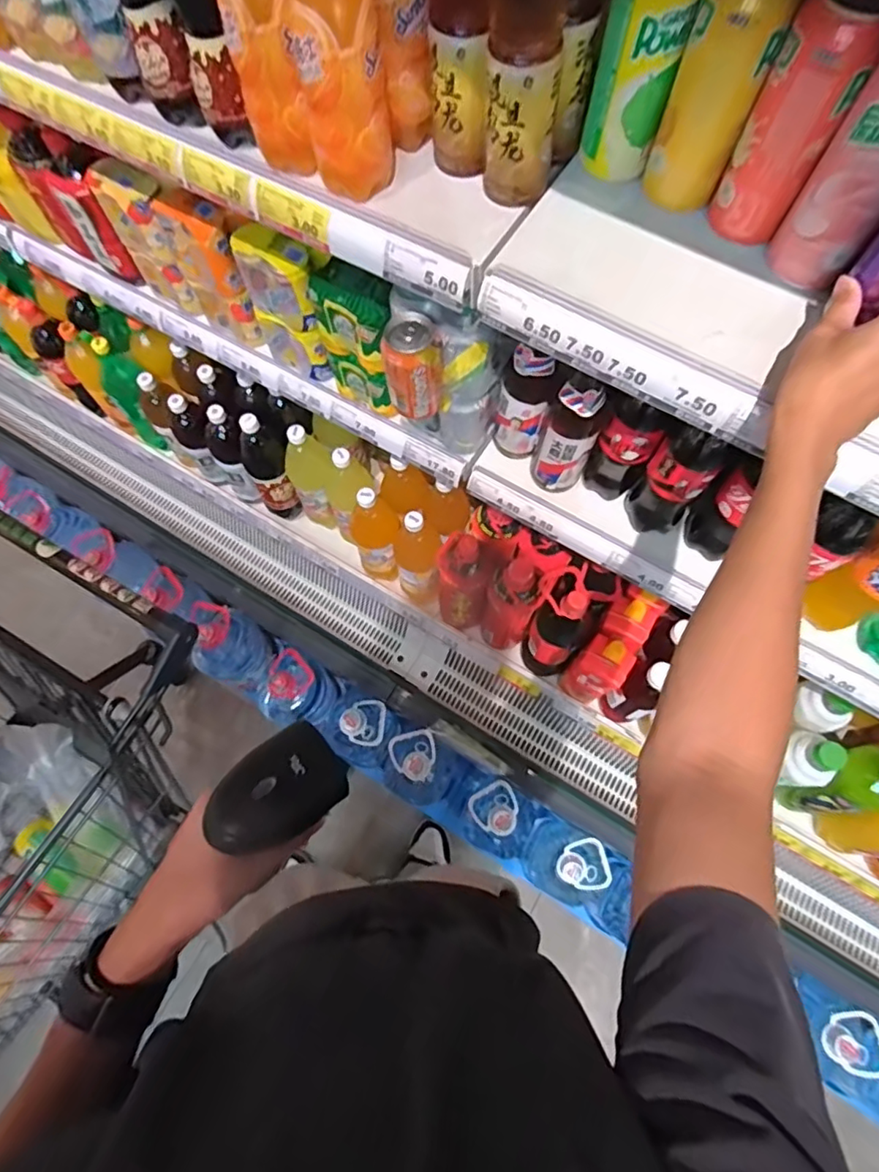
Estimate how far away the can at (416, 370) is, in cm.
66.2
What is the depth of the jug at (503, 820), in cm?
125.1
